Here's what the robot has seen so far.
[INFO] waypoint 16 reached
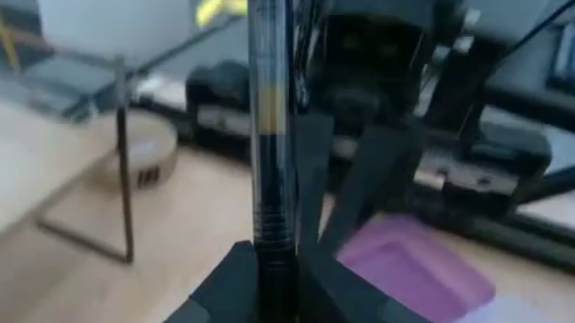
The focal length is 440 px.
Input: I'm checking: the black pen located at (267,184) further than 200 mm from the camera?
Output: no
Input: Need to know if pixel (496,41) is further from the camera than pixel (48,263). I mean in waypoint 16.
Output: yes
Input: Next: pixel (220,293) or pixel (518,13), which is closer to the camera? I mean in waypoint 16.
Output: pixel (220,293)
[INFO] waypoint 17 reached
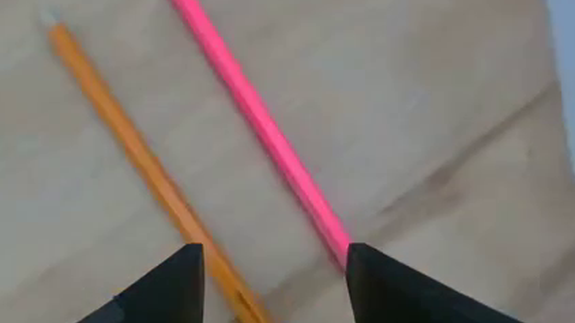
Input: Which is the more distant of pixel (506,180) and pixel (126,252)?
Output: pixel (506,180)
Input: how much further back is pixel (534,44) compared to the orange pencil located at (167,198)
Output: 44 mm
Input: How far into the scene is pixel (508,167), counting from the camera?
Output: 163 mm
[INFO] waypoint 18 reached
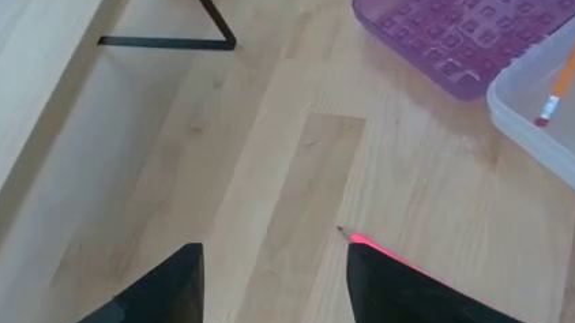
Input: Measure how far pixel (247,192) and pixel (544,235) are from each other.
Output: 200 mm
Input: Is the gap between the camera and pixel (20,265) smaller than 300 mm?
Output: no
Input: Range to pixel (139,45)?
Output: 481 mm
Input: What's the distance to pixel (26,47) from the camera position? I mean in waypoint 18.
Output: 290 mm
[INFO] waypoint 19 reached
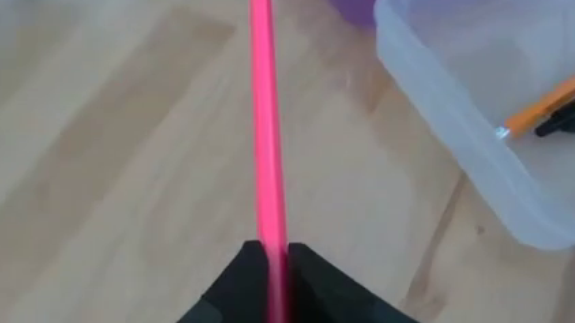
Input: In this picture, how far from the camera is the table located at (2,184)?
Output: 209 mm
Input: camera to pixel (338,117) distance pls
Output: 218 mm
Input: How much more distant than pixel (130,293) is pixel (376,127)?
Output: 38 mm
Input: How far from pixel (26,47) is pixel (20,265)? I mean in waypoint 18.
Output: 222 mm
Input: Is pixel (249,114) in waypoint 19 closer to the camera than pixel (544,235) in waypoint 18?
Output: yes
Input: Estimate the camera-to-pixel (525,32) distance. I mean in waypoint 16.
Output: 901 mm
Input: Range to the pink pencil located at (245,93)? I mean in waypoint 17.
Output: 151 mm
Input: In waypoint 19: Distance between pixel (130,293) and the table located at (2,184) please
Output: 95 mm
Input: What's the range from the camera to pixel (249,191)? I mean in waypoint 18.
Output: 353 mm
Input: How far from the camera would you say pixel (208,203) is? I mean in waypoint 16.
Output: 530 mm
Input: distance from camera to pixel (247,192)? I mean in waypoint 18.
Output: 352 mm
